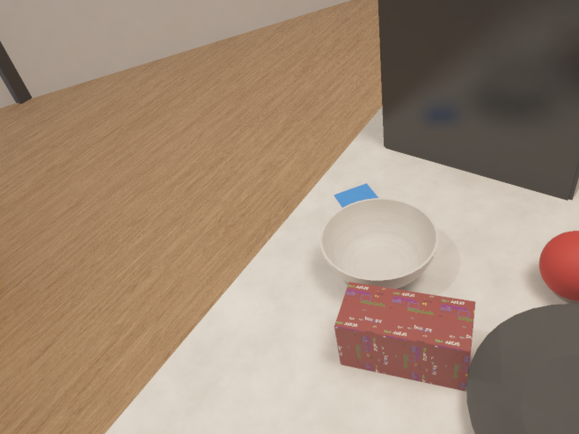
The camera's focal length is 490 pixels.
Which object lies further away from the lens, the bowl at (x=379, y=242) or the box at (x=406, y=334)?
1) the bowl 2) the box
1
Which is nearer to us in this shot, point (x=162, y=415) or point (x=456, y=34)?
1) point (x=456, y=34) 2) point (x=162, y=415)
2
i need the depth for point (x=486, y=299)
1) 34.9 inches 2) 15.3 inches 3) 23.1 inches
3
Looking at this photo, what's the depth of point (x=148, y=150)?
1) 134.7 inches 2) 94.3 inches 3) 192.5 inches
2
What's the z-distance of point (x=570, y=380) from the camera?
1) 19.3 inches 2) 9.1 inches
1
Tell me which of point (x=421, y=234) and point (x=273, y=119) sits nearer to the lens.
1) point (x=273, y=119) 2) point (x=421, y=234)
2
